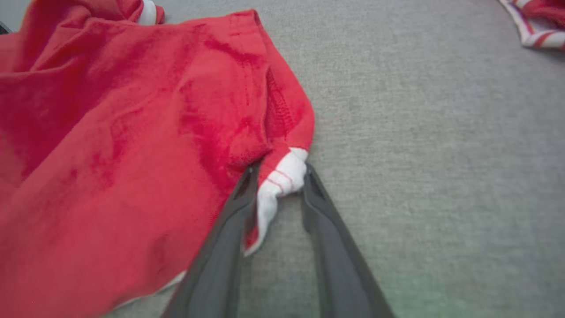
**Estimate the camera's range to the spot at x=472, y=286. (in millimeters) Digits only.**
68

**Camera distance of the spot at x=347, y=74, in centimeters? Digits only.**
12.2

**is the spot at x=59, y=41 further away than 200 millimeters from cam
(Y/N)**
N

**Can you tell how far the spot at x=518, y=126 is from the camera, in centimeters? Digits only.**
9.1

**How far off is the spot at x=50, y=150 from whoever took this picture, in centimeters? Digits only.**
10.5

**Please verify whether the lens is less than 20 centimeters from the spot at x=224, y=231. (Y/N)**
Y

